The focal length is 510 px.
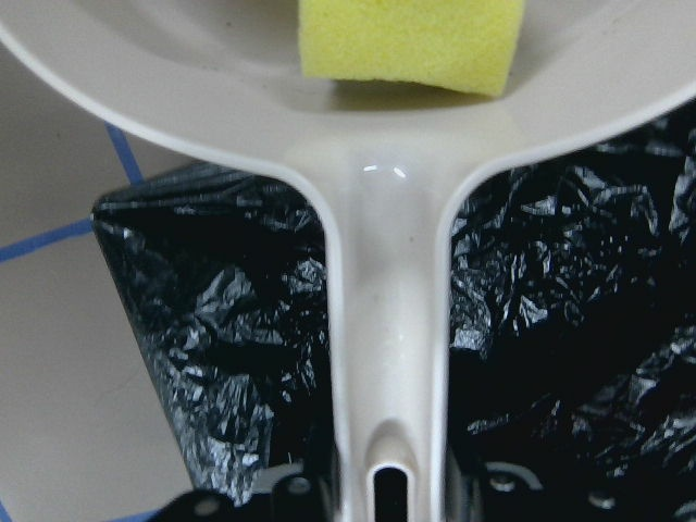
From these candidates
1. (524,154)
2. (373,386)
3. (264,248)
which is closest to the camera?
(524,154)

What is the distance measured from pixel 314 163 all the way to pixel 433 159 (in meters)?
0.036

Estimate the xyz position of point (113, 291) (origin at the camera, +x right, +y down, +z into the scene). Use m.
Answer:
(-0.168, 0.021, 0.359)

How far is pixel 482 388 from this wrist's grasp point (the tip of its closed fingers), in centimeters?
15.4

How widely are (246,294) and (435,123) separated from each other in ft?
0.422

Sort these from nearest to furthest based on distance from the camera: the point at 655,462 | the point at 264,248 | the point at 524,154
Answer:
the point at 524,154 → the point at 264,248 → the point at 655,462

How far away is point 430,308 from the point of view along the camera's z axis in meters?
0.151

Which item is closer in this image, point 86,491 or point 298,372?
point 298,372

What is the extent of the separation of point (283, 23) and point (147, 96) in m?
0.057

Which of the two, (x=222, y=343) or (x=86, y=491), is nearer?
(x=222, y=343)

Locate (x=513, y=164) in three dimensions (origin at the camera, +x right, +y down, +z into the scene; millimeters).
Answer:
(46, -27, 140)

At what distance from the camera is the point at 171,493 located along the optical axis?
15.76 inches

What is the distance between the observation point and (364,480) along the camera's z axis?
15.4cm

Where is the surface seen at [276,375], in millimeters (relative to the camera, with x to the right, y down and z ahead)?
(-37, 57, 254)

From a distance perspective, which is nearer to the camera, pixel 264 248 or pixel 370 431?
pixel 370 431

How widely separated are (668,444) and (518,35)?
0.807ft

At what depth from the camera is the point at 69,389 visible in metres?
0.382

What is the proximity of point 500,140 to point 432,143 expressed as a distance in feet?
0.068

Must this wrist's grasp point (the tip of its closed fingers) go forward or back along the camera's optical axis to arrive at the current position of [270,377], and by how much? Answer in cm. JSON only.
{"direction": "forward", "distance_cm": 9.3}

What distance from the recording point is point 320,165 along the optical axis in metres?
0.151

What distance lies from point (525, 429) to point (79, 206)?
0.323 meters

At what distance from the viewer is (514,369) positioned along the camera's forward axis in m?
0.293

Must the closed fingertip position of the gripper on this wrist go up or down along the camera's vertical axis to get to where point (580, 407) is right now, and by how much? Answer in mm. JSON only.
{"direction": "down", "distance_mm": 26}

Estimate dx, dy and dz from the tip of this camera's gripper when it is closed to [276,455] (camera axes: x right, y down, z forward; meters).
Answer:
(-0.049, 0.041, 0.098)

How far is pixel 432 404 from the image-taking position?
154 millimetres

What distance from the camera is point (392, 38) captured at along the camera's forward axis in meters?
0.158

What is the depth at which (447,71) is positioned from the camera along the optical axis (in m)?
0.162
